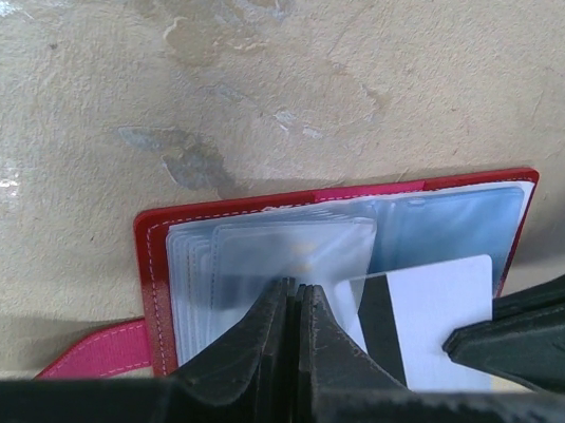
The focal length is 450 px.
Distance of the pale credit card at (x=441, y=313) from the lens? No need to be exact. 16 cm
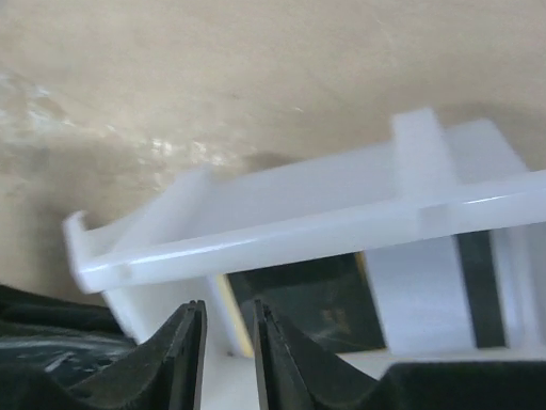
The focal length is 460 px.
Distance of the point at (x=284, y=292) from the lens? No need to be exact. 20 cm
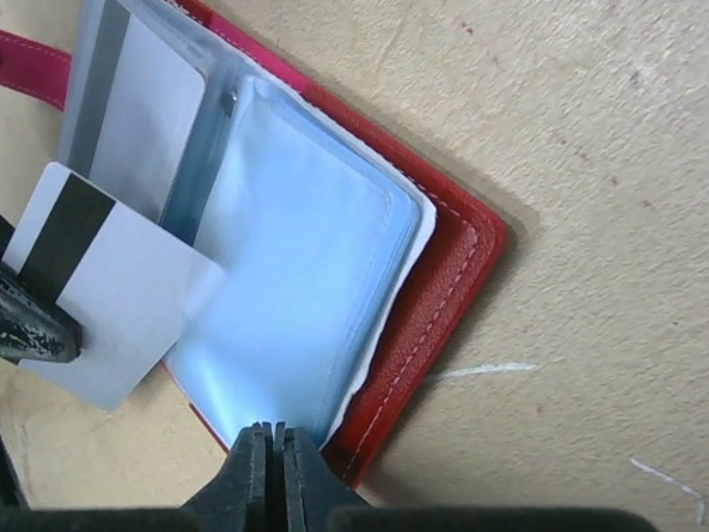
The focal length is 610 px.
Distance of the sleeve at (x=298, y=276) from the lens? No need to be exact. 14 cm
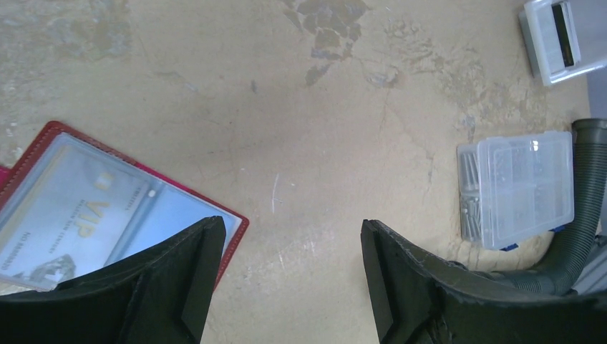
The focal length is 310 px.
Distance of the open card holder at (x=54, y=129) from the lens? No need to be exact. 21 cm
